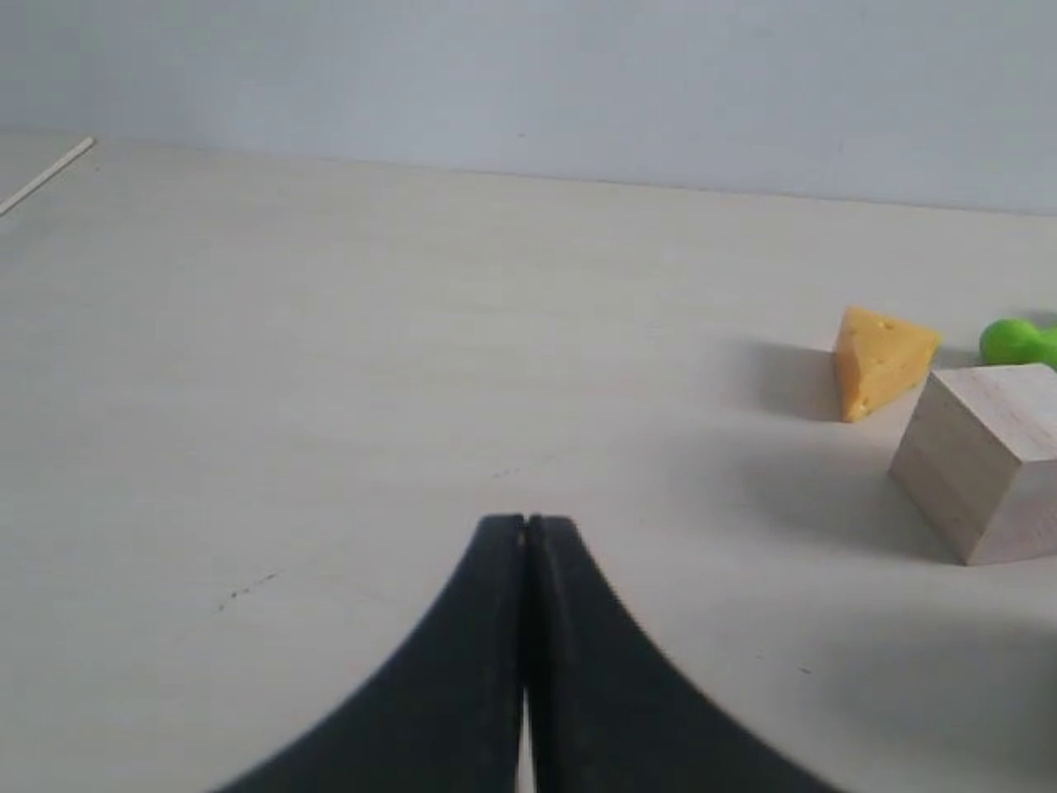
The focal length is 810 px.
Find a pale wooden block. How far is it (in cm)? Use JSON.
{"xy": [988, 460], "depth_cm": 32.9}
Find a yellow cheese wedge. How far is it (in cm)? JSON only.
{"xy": [881, 360], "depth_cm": 41.4}
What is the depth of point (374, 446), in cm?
38.7
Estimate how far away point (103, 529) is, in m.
0.336
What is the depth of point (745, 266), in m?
0.564
